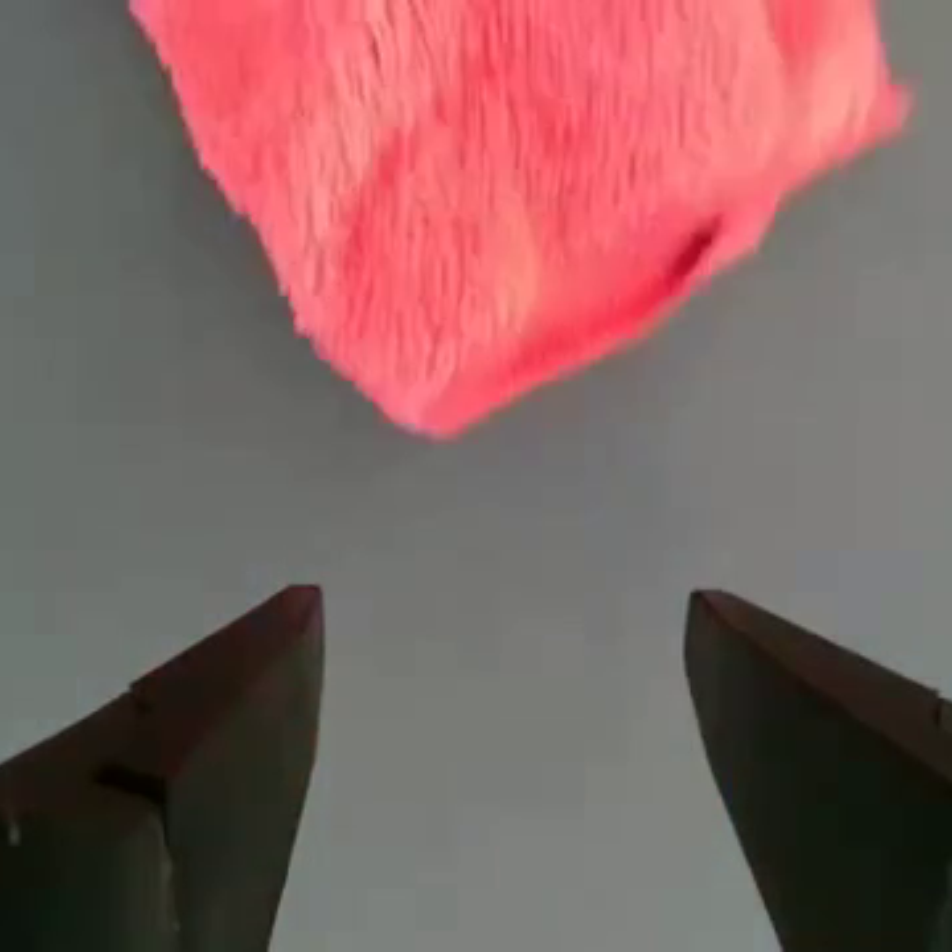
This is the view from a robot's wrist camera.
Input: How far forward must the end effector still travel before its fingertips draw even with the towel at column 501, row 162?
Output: Approximately 5.2 cm.
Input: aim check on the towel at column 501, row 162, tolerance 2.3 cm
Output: no
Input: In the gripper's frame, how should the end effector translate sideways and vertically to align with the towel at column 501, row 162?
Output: 0.3 cm right / 5.5 cm up.
